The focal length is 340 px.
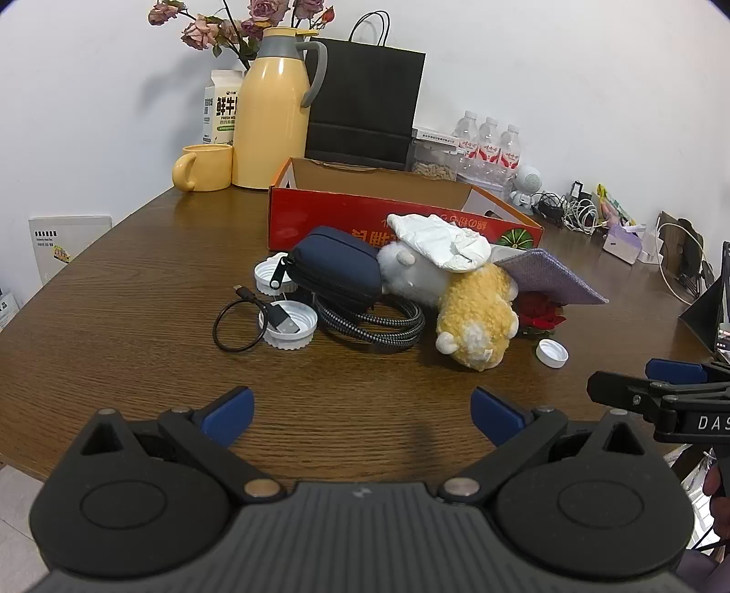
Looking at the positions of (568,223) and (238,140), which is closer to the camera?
(238,140)

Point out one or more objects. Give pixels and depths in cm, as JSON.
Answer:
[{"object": "wooden counter", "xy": [137, 292], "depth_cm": 25.4}, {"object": "red box", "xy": [346, 214], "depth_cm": 34.4}, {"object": "white cap", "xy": [552, 353], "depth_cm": 26.0}]

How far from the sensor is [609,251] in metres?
0.69

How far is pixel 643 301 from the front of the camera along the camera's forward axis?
449mm

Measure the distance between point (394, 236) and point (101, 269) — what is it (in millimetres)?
319

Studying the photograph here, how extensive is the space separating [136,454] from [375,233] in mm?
322

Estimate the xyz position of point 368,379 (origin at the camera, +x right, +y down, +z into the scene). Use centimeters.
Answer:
(0.4, 4.8, 21.7)

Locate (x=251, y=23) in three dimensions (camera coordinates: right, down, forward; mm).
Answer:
(-204, -517, 438)

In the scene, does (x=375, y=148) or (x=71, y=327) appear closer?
(x=71, y=327)

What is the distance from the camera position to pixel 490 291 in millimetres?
233

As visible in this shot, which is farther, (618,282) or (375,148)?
(375,148)

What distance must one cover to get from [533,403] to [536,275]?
100 millimetres

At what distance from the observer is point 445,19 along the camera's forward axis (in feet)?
1.98

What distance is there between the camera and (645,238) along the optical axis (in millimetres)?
719

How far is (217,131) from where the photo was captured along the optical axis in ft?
1.87

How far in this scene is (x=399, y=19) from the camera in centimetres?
60.5

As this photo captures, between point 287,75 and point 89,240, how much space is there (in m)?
0.83

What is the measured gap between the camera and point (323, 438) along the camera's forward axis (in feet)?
0.56
